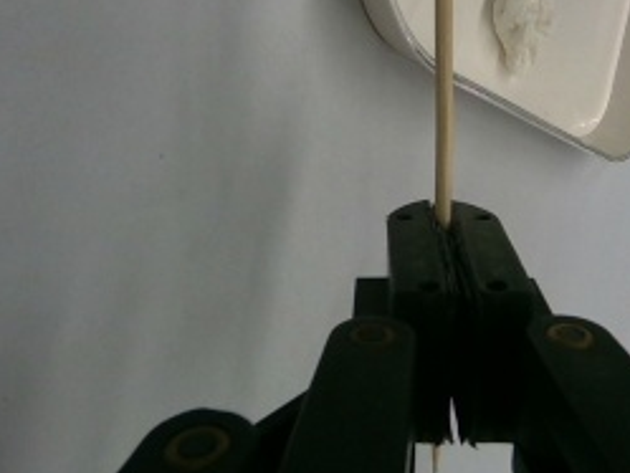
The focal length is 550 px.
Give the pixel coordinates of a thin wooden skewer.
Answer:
(444, 61)

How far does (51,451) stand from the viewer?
0.385 feet

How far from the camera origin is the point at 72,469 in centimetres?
12.0

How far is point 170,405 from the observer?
0.426ft

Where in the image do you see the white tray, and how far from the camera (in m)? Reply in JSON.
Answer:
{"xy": [616, 49], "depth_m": 0.206}

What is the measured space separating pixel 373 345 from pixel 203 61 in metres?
0.078

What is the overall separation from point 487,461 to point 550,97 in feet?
0.458

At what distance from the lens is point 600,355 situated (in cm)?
6.1

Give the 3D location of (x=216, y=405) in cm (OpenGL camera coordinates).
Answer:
(-2.3, -4.0, -13.6)

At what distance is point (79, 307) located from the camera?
11.5 centimetres

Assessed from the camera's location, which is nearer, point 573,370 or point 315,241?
point 573,370

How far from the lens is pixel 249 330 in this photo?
0.451 ft

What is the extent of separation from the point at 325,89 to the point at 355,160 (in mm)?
21

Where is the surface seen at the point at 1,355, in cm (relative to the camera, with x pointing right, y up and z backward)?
(-5.6, -2.1, -10.9)

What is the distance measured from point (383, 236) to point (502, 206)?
0.055 m

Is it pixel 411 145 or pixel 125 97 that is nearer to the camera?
pixel 125 97

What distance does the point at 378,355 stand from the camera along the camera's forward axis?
66 mm

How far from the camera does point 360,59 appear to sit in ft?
0.464

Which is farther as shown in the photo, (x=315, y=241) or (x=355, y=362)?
(x=315, y=241)
